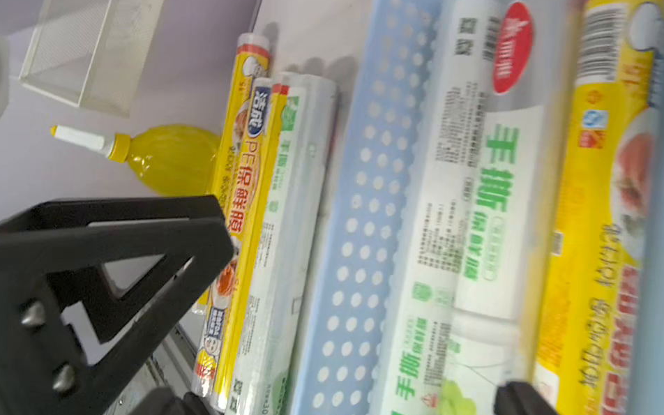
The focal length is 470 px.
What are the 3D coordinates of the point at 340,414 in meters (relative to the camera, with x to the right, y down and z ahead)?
(0.006, 0.123, 0.324)

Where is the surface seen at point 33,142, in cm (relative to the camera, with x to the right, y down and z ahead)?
(-36.8, -7.7, 57.5)

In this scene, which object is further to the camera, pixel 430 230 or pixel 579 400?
pixel 430 230

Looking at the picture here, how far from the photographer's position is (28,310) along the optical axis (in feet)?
0.495

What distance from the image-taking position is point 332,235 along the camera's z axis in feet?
1.009

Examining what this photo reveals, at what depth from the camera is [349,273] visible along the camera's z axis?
0.316 meters

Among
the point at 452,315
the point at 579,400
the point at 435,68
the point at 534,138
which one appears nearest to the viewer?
the point at 579,400

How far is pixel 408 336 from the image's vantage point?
0.293 meters

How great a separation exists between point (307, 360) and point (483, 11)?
233 mm

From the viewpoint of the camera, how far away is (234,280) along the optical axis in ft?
1.591

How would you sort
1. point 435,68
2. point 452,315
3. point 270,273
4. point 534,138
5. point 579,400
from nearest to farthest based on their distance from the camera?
point 579,400 → point 534,138 → point 452,315 → point 435,68 → point 270,273

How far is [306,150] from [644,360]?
11.44 inches

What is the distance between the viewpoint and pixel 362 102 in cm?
30.7

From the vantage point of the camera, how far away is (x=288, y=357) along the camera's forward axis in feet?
1.453

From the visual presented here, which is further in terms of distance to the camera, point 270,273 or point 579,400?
point 270,273

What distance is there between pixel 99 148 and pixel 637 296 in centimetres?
47.8

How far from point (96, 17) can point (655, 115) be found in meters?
0.571

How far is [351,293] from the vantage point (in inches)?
12.53

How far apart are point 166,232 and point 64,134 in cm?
40.3

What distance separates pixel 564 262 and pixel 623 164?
0.052 metres

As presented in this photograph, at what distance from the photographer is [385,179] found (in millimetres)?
322

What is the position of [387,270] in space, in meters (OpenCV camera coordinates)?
(0.038, 0.038, 0.329)
